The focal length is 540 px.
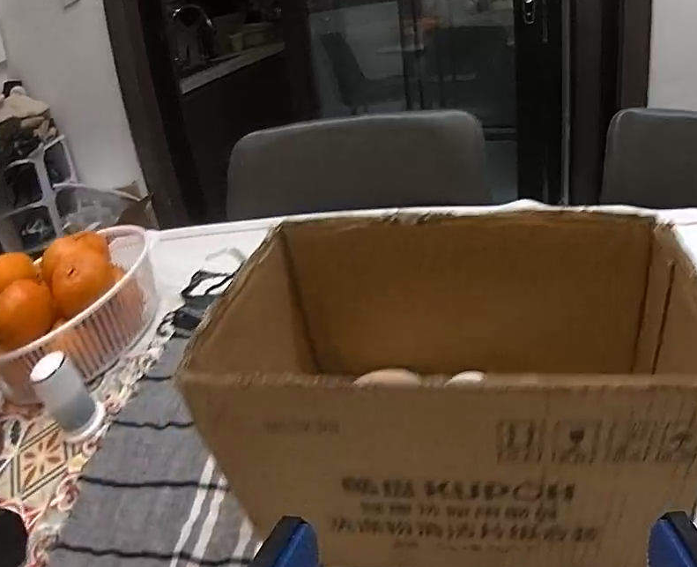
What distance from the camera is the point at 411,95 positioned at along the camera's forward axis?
1.557 m

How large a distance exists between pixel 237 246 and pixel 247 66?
1.885 metres

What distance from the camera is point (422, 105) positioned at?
5.130 feet

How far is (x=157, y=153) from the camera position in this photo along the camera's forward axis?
1.761 metres

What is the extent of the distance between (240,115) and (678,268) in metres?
2.261

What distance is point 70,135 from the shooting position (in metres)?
1.752

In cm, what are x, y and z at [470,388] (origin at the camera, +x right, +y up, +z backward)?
(4.2, -3.6, -18.2)

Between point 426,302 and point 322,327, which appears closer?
point 426,302

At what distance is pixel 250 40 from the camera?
3.104 m

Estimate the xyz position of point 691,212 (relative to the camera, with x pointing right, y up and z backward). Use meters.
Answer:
(0.411, 0.103, -0.570)

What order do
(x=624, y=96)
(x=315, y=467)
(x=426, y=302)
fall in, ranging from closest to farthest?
(x=315, y=467) → (x=426, y=302) → (x=624, y=96)

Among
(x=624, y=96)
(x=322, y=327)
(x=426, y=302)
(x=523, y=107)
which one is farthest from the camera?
(x=523, y=107)

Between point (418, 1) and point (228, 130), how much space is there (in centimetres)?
105.8

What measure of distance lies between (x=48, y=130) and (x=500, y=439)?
1.996 metres

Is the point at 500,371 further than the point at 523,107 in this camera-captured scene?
No

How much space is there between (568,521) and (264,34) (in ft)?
11.207

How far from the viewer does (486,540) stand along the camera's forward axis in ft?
0.766

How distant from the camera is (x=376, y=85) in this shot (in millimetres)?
1560

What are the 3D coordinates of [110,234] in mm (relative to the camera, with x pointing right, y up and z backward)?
(-315, 74, -666)

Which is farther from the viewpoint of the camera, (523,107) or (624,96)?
(523,107)

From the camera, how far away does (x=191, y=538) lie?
32.6 centimetres

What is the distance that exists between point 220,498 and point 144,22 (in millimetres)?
1718

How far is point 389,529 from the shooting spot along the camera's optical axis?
0.244 m
